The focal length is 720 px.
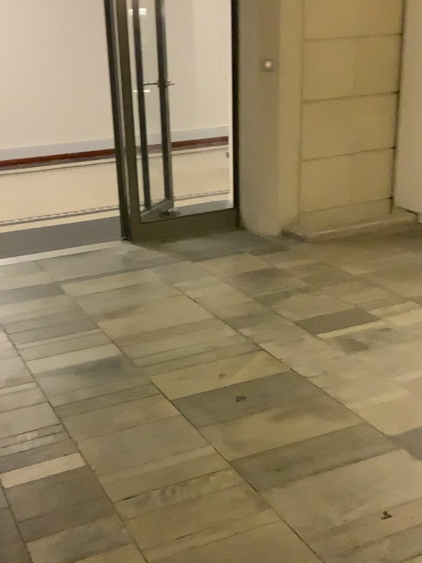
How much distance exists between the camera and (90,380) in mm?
3171

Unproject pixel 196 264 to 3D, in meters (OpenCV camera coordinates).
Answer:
(-0.10, -0.11, 4.71)

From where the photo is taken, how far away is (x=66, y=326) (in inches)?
148

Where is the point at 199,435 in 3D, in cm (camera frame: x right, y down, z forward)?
(-4, 58, 274)

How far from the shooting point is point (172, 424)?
2.81 meters

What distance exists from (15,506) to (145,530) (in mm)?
450

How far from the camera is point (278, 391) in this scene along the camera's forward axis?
306 cm

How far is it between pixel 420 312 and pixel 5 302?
7.49 ft

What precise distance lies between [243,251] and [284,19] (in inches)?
61.1

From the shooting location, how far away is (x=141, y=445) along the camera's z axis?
267cm

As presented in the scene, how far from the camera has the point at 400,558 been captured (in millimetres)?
2088

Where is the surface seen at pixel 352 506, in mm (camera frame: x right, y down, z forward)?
(448, 714, 2313)

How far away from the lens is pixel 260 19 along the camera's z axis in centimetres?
499

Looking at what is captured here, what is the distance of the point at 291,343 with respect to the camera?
138 inches

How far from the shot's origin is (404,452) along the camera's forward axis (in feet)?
8.54
